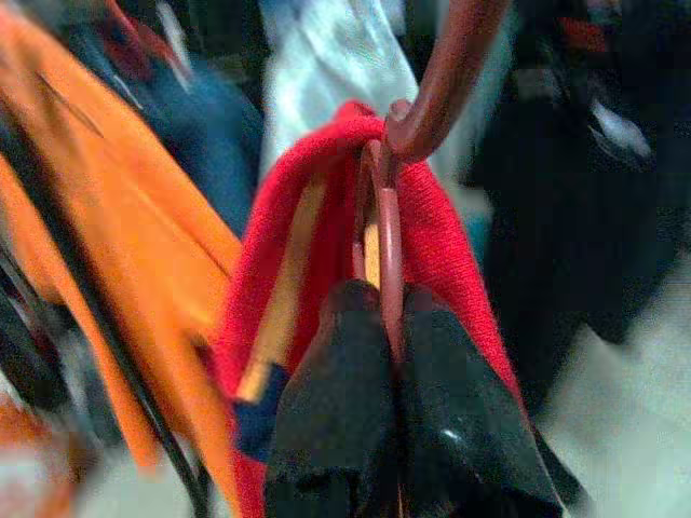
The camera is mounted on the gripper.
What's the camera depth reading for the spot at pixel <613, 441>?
The camera sees the spot at pixel <613, 441> at a depth of 86.4cm.
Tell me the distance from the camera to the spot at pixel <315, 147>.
The depth at the spot at pixel <315, 147> is 11.3cm.
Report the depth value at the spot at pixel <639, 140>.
The depth at the spot at pixel <639, 140> is 43.0cm.
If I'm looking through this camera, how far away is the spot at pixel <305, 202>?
In camera coordinates, the spot at pixel <305, 202> has a depth of 12.9cm.
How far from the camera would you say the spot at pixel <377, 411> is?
The depth of the spot at pixel <377, 411> is 5.9cm.
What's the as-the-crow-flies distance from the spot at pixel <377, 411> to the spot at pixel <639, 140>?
Going straight from the spot at pixel <377, 411> to the spot at pixel <639, 140> covers 48.6cm.
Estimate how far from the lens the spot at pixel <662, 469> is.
The distance from the camera to the spot at pixel <662, 469> is 81.9cm.
